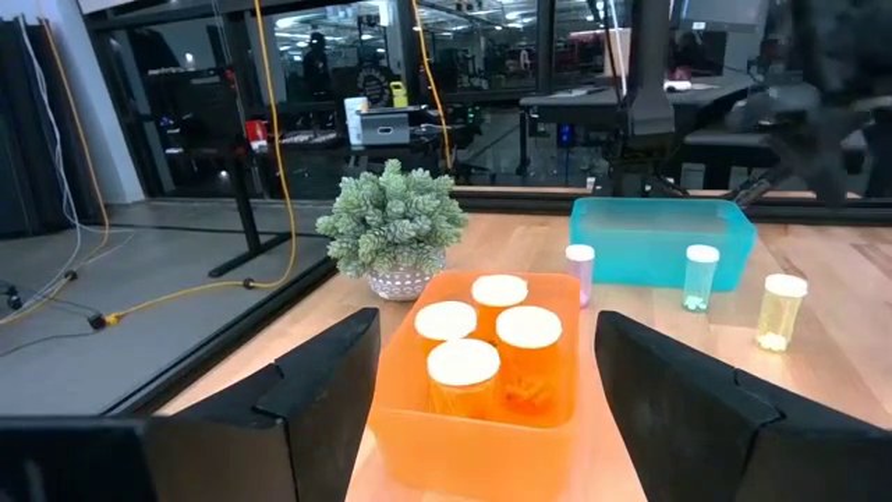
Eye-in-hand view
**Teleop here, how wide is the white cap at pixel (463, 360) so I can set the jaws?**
4.6 cm.

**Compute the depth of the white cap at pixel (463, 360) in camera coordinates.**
28.6 cm.

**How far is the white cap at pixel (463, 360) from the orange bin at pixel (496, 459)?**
6.3 cm.

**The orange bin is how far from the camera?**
24.7 cm.

